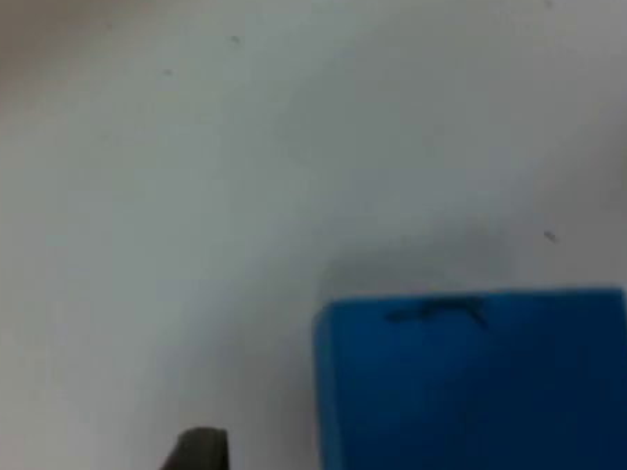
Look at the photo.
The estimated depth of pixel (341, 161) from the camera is 197 mm.
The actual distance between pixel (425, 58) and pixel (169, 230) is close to 73 mm.
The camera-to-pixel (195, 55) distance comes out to 198 mm.
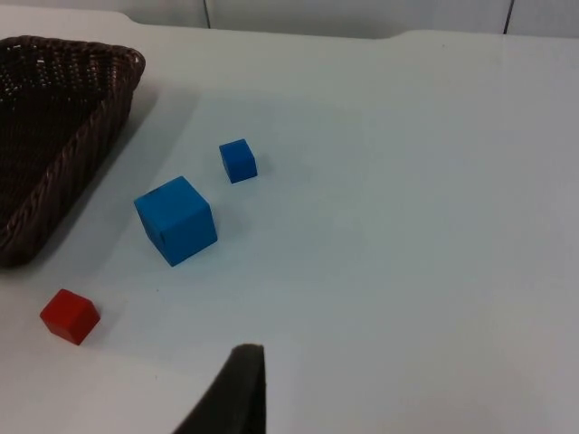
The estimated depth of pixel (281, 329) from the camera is 446 mm.
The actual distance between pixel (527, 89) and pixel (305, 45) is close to 277 mm.
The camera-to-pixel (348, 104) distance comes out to 636 mm.
